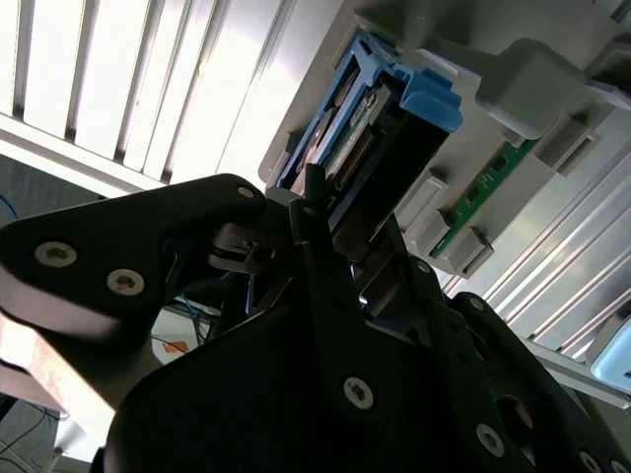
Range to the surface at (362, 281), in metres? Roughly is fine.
I'd say 0.14 metres.

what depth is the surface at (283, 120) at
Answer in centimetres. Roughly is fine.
It's 30 centimetres away.

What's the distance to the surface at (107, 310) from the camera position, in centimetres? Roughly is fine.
Roughly 6 centimetres.

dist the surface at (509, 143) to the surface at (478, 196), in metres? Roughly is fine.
Roughly 0.04 metres.

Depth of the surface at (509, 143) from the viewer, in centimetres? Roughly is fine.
That's 29 centimetres.

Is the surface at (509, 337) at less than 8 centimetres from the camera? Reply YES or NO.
NO

